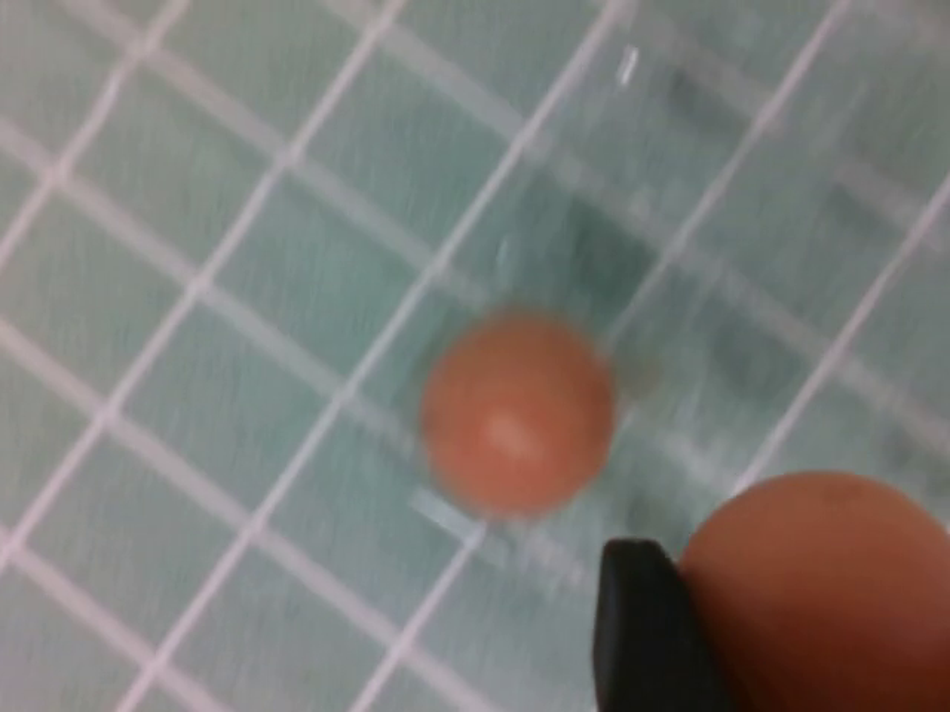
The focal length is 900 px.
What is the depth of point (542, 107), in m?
0.238
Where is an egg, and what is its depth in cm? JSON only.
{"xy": [520, 393], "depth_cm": 18.0}
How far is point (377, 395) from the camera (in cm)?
23.5
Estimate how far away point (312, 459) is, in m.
0.235
